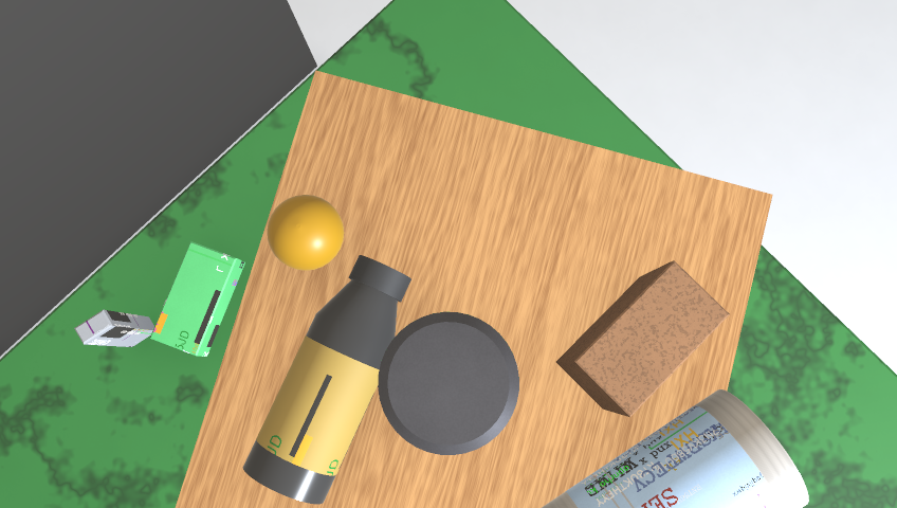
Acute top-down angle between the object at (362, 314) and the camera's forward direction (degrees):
28 degrees
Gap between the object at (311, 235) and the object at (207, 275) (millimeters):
19 millimetres
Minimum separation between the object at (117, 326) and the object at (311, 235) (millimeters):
78 millimetres
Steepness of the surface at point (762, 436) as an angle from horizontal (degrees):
20 degrees
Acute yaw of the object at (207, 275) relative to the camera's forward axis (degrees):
24 degrees
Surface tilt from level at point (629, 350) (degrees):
0 degrees
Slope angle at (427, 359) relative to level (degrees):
0 degrees
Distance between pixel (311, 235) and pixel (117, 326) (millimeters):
102 millimetres
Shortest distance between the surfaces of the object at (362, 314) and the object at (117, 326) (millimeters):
79 millimetres
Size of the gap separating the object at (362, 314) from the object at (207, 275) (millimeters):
48 millimetres
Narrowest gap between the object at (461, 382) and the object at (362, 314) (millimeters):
6 millimetres
